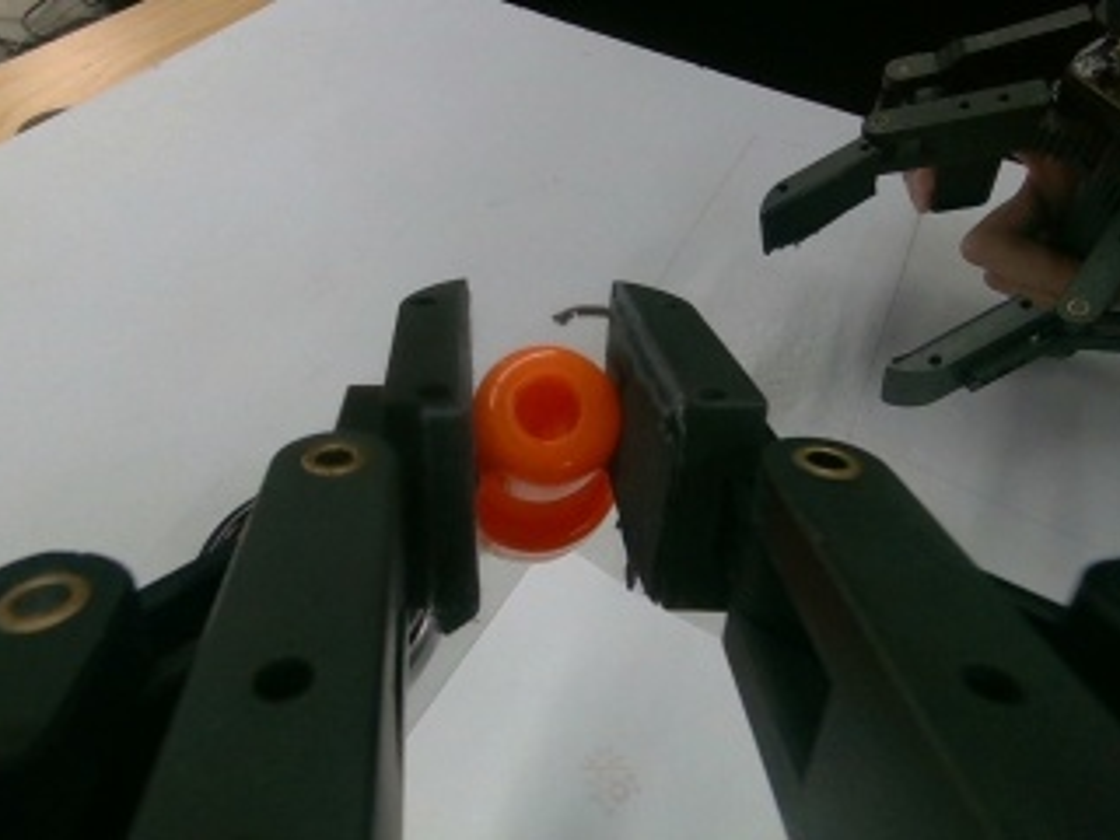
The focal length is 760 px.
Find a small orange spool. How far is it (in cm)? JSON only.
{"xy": [544, 411], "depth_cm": 10.6}
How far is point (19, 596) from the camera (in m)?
0.061
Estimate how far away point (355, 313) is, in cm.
29.9
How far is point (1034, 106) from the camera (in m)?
0.220
